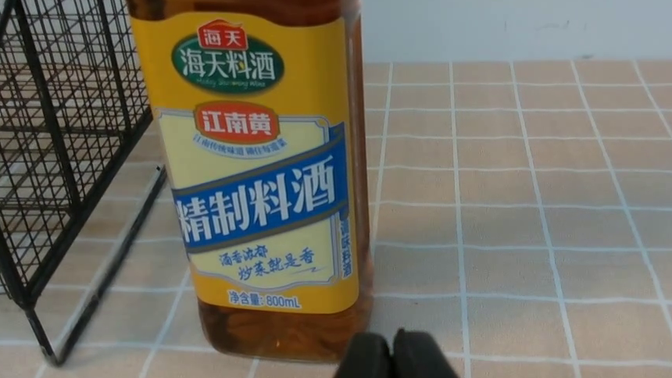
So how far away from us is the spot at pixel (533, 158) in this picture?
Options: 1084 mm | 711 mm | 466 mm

466 mm

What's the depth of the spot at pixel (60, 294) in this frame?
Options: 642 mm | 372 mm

372 mm

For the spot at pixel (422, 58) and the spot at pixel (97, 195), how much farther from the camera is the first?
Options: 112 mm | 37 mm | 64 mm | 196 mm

196 mm

